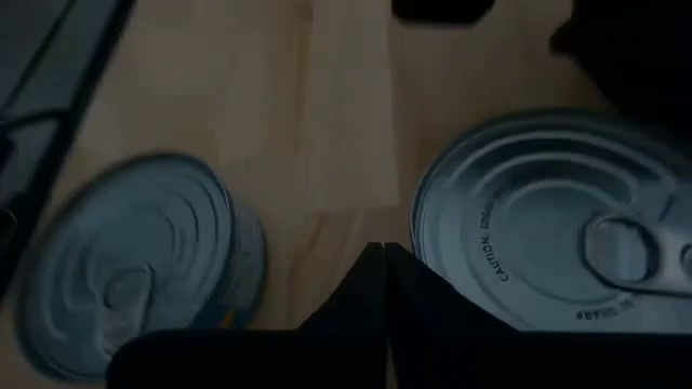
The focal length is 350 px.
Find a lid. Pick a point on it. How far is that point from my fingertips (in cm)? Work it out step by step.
Where the fingertips would meet: pixel (380, 255), depth ≈ 10.9 cm
Lid: pixel (131, 255), depth ≈ 12.8 cm
Forward = object depth − fingertip depth = 12.8 − 10.9 = 1.9 cm
Right of the fingertips ≈ -9.0 cm
Down from the fingertips ≈ 0.4 cm
Straight-line distance = √(forward² + right² + down²) = √(1.9² + (-9.0)² + 0.4²) = 9.2 cm
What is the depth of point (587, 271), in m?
0.11
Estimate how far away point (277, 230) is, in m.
0.15
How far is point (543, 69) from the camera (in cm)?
16.3
